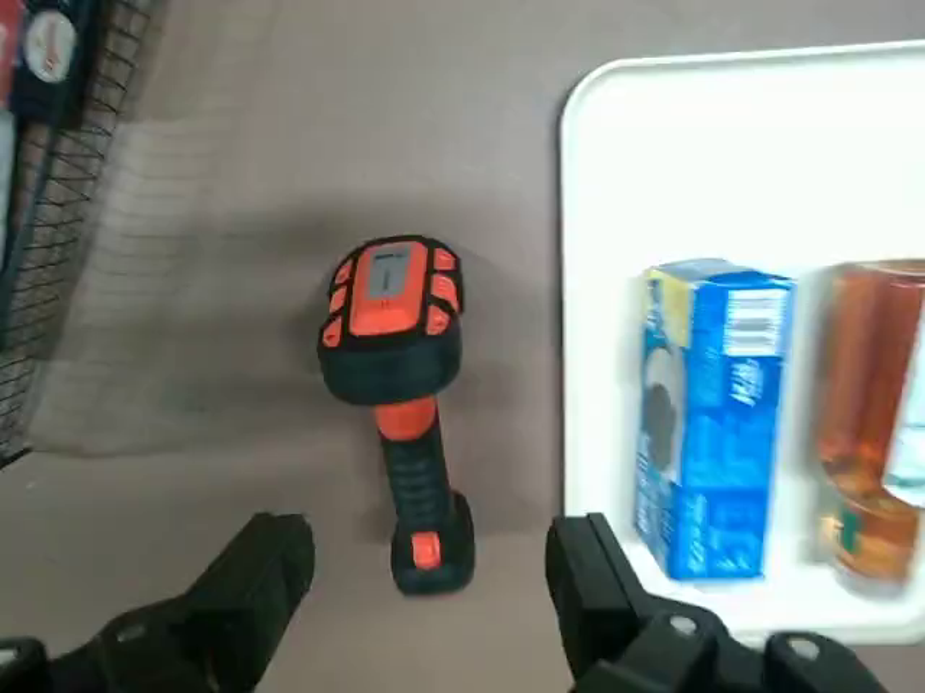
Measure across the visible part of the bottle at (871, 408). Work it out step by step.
True span ≈ 19.8 cm
Endpoints: (871, 263), (871, 591)
Apparent span = 591 - 263 = 328 px
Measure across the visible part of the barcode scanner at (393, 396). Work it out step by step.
True span ≈ 19.6 cm
Endpoints: (387, 239), (402, 591)
Apparent span = √((402 - 387)² + (591 - 239)²) = 352 px
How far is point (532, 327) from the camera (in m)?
0.339
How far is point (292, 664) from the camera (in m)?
0.414
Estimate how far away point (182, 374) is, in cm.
35.3
